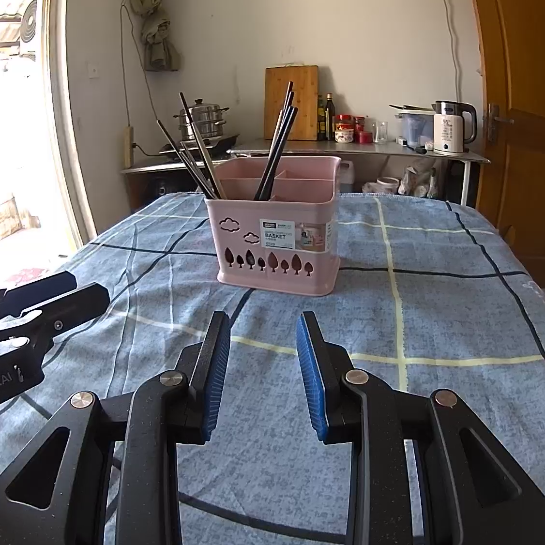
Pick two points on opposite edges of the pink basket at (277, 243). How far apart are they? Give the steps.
True size ≈ 14.2 cm
Edge pixels: (211, 225), (336, 226)
Size in the image = √((336 - 211)² + (226 - 225)²) = 125 px
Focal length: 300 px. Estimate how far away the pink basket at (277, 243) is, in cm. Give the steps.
Distance = focal length × true size / size in the image = 300 × 14.2 / 125 = 34.1 cm
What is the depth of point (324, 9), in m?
1.25
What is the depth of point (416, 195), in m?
1.44
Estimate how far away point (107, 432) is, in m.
0.06
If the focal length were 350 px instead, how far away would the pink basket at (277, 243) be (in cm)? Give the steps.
Distance = focal length × true size / size in the image = 350 × 14.2 / 125 = 39.8 cm
